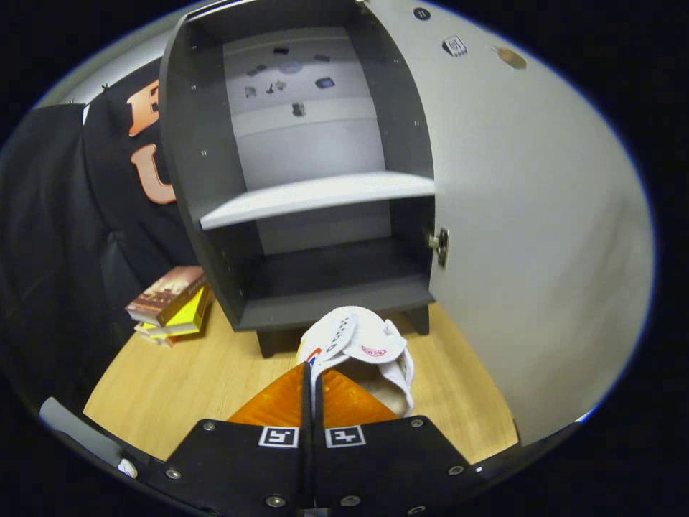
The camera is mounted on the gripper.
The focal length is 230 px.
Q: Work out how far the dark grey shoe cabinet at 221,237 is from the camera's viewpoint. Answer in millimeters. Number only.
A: 320
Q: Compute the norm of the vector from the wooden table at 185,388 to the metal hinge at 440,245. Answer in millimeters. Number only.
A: 512
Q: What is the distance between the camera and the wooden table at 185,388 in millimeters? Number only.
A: 294
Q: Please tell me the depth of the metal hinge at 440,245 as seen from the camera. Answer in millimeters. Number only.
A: 309
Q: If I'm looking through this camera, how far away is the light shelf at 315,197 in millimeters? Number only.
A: 292
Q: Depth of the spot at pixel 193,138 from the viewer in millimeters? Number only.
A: 247
